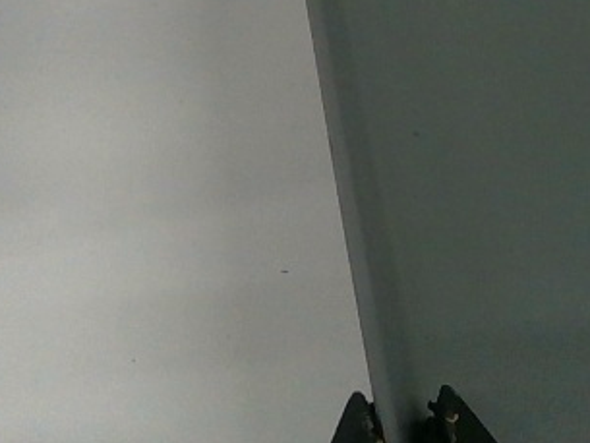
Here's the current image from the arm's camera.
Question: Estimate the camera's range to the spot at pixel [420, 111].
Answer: ~13.2 cm

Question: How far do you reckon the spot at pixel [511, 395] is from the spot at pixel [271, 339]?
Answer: ~7.1 cm

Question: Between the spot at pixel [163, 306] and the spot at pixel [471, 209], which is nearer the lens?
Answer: the spot at pixel [471, 209]

